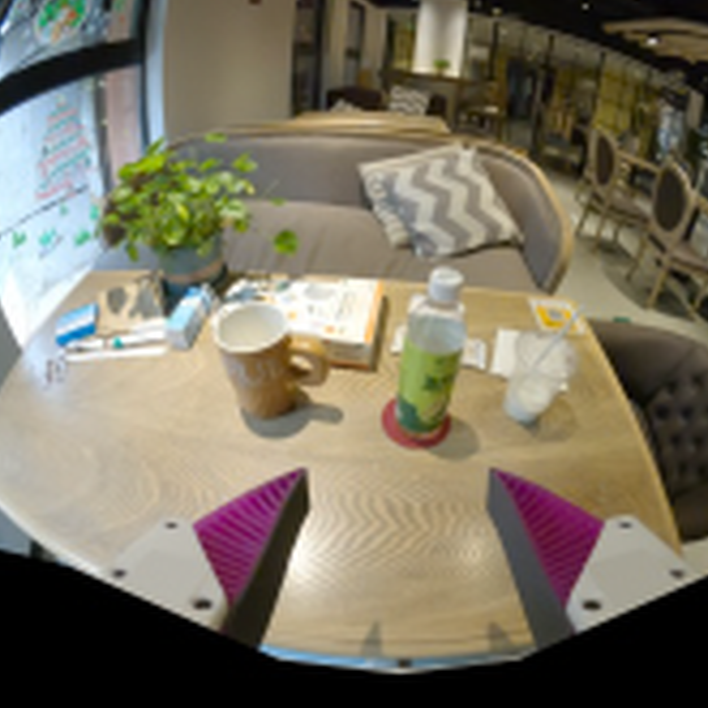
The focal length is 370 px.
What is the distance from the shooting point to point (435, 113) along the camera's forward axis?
3367 millimetres

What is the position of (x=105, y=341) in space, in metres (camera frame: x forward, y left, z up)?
(0.576, 0.463, 0.016)

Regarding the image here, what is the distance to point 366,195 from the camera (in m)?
1.454

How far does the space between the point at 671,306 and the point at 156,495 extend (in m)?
3.038

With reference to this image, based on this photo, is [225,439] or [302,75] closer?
[225,439]

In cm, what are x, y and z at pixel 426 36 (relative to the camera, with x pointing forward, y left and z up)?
(349.0, -79.5, 413.6)

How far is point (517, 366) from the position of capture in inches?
17.19

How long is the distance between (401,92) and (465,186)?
2875mm

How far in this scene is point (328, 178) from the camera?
1.447 meters

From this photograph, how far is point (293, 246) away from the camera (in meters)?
0.661

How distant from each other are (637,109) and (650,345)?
21.396 ft

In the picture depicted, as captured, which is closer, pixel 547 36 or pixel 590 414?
pixel 590 414

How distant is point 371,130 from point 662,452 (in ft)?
5.101

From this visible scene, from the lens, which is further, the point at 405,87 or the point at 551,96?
the point at 551,96

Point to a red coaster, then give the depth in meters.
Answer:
(409, 439), 0.461 meters

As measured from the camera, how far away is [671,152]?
403.7cm

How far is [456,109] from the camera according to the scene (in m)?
3.940

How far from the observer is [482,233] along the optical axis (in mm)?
1209
